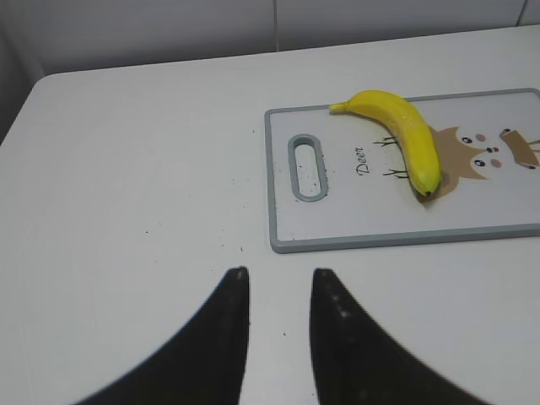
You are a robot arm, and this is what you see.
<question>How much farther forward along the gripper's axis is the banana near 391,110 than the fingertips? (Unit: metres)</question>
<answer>0.394 m</answer>
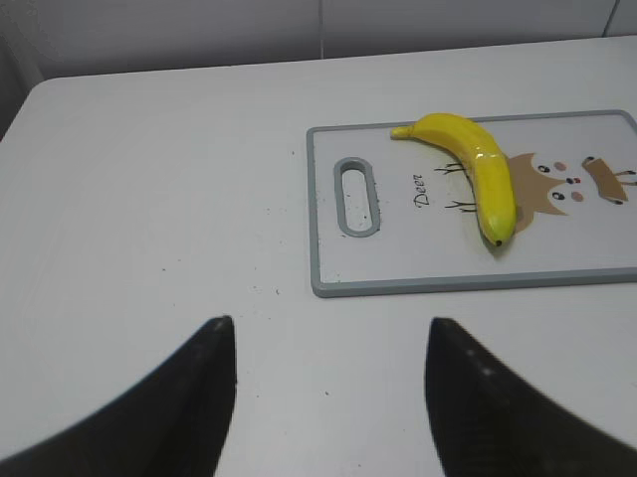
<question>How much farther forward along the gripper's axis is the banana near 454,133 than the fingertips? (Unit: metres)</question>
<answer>0.393 m</answer>
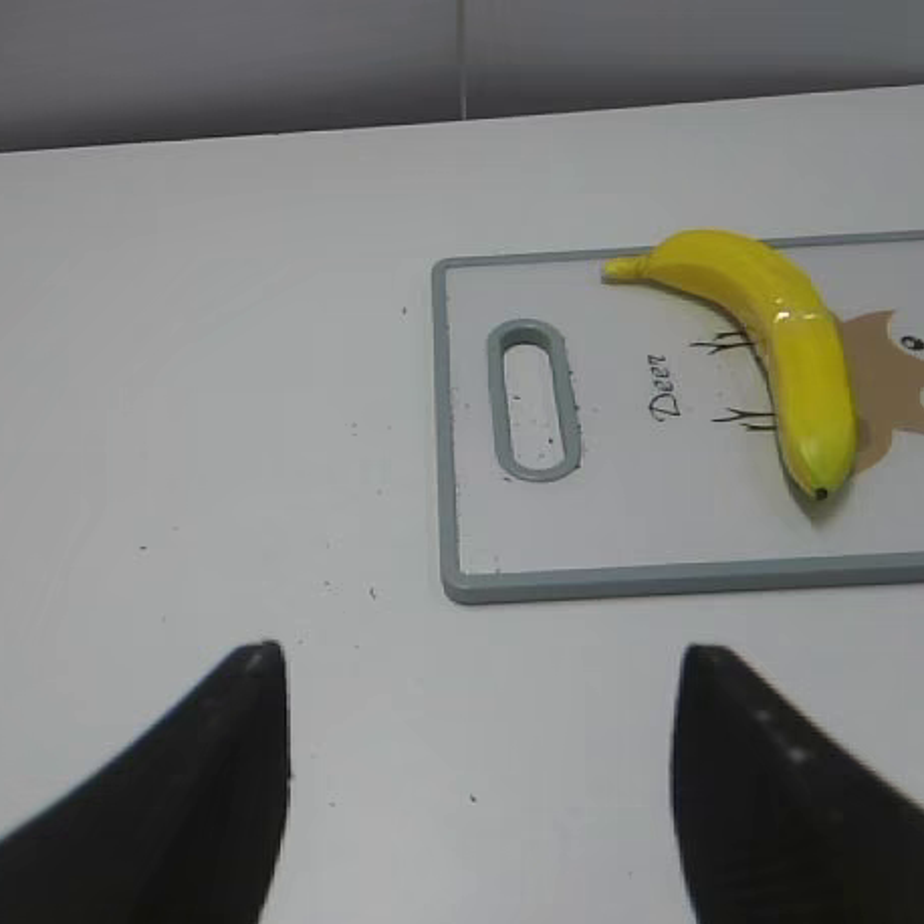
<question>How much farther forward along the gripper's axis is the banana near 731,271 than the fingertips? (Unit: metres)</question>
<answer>0.393 m</answer>
